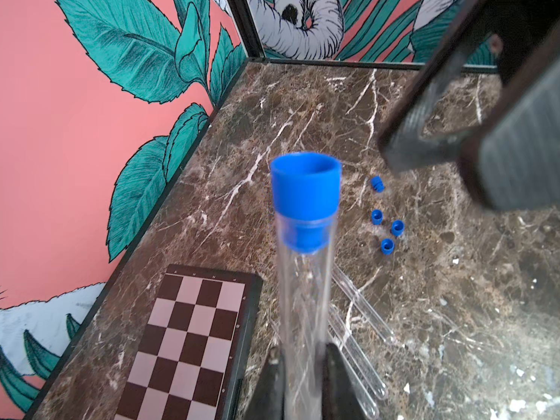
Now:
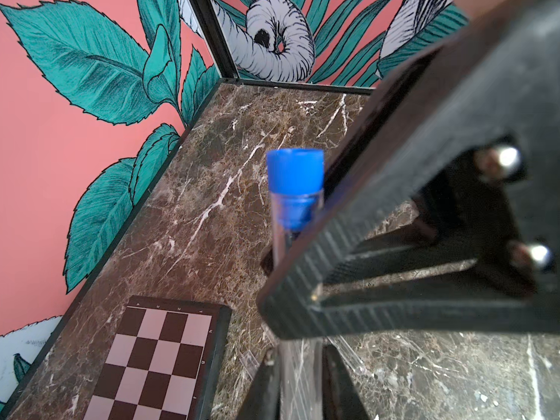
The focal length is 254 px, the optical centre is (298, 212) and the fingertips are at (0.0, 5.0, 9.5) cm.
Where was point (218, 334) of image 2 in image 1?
[250, 301]
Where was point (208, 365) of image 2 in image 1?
[242, 329]
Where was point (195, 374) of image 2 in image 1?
[231, 337]
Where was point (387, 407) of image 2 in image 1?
[417, 377]
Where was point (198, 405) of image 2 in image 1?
[234, 364]
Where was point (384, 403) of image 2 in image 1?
[415, 373]
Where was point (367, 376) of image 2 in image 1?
[397, 346]
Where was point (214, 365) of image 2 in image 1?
[247, 330]
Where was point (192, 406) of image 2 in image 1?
[228, 365]
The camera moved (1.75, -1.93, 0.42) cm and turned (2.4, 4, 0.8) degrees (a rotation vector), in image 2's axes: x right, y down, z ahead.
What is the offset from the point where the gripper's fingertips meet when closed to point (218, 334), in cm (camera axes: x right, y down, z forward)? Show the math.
In image 1: (250, 301)
Lens distortion: small, but non-square pixels can throw off triangulation
Estimated depth ≈ 31.3 cm
Right of the camera ≈ -9.9 cm
Down from the camera ≈ 14.1 cm
Offset = (right, down, depth) - fingertips = (-9.9, 14.1, 31.3) - (0.0, 5.0, 9.5) = (-9.9, 9.1, 21.8) cm
Would the fingertips close on that exact spot? no
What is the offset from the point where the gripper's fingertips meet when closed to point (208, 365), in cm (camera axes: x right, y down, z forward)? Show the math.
In image 1: (242, 329)
Lens distortion: small, but non-square pixels can throw off triangulation
Estimated depth ≈ 29.7 cm
Right of the camera ≈ -10.4 cm
Down from the camera ≈ 16.8 cm
Offset = (right, down, depth) - fingertips = (-10.4, 16.8, 29.7) - (0.0, 5.0, 9.5) = (-10.4, 11.8, 20.2) cm
Would the fingertips close on that exact spot? no
